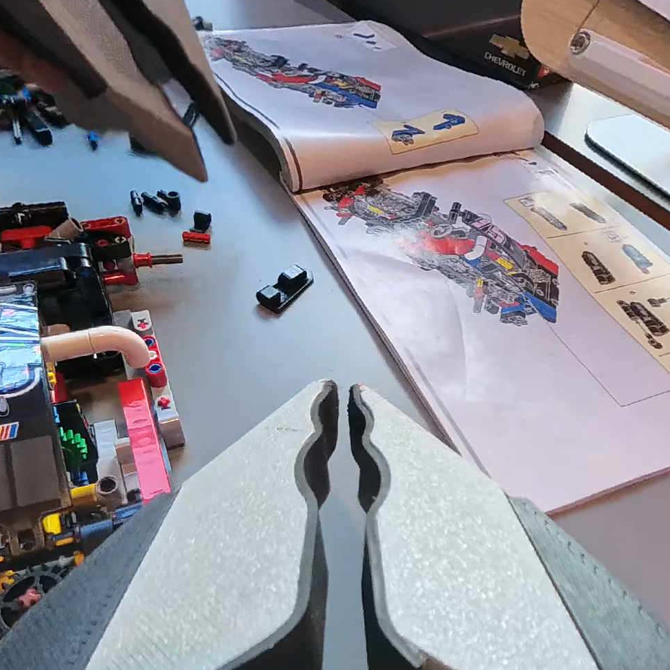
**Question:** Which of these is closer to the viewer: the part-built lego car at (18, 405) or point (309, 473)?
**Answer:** point (309, 473)

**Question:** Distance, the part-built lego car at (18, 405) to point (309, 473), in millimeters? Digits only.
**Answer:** 95

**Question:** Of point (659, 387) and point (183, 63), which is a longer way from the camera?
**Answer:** point (183, 63)

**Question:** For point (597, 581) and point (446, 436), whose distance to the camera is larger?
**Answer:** point (446, 436)

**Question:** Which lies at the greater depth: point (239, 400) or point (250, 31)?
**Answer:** point (250, 31)

